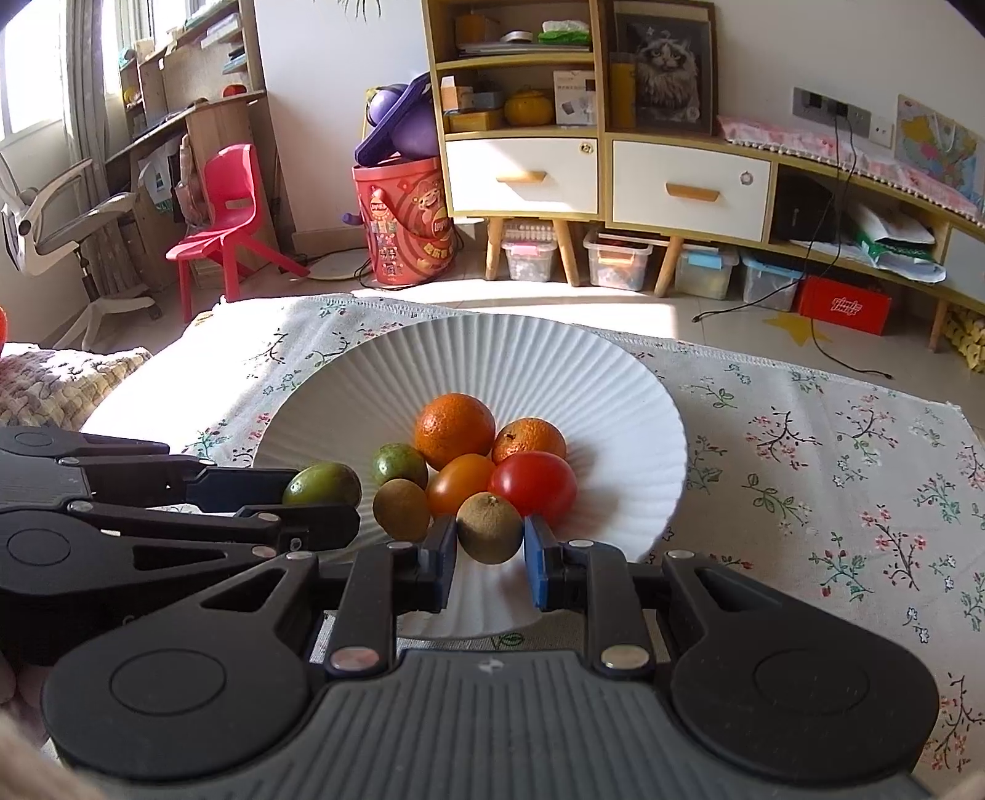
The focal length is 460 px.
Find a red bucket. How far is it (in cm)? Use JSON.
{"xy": [401, 196], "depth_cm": 107.7}
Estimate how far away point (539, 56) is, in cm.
77.1
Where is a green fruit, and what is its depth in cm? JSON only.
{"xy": [326, 482], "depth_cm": 17.2}
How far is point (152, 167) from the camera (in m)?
1.254
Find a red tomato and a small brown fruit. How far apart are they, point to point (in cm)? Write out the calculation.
Red tomato: pixel (538, 482), depth ≈ 17.9 cm
Small brown fruit: pixel (490, 526), depth ≈ 12.9 cm
Difference across the image ≈ 2.0 cm
Depth difference = 17.9 − 12.9 = 5.0 cm
Straight-line distance = √(difference across the image² + depth difference²) = √(2.0² + 5.0²) = 5.4 cm
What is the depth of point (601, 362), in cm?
25.2
